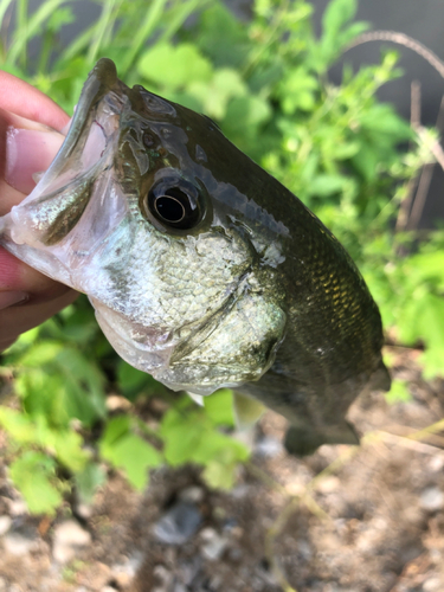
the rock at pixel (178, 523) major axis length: 4.2cm
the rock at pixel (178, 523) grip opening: 2.9cm
